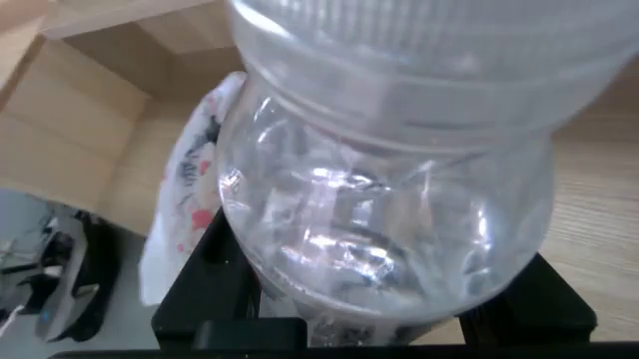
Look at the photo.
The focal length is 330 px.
[request] Determine the additional camera distance of point (44, 114) over point (173, 189).
[reply] 18.6 centimetres
[request] What's the length of the vector from point (88, 84) to point (58, 118)?
[reply] 9.5 centimetres
[request] How far off is point (193, 221) from whoever took this picture?
[reply] 47.4 centimetres
[request] please estimate depth for point (94, 51)
[reply] 70.5 centimetres
